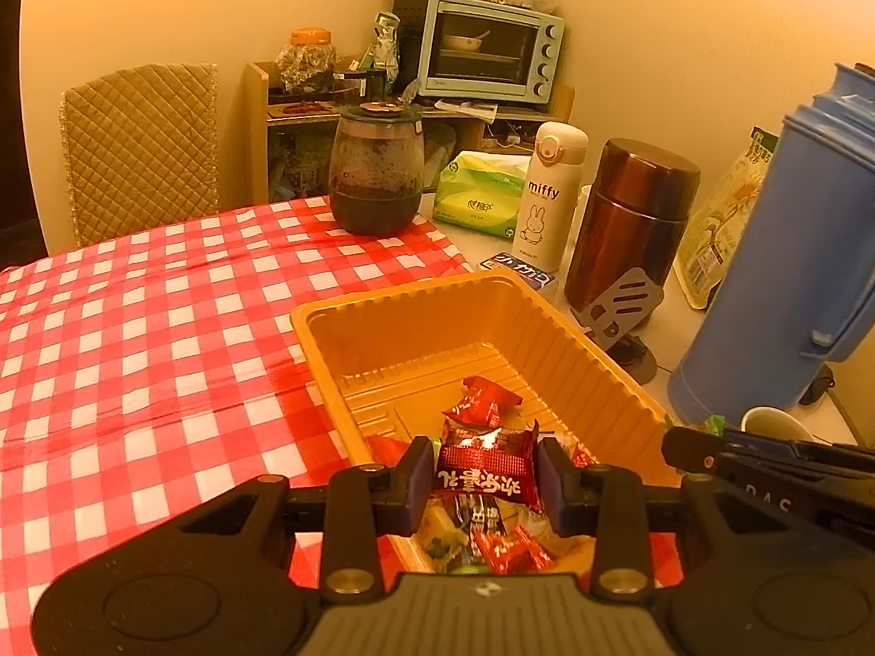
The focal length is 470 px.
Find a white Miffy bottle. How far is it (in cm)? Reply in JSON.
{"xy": [553, 177], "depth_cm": 51.8}
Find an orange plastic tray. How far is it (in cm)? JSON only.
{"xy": [390, 357], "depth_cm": 40.6}
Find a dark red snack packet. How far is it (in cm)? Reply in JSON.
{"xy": [493, 462], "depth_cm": 14.7}
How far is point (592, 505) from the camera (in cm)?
9.4
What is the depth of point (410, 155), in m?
0.555
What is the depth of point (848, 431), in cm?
44.0
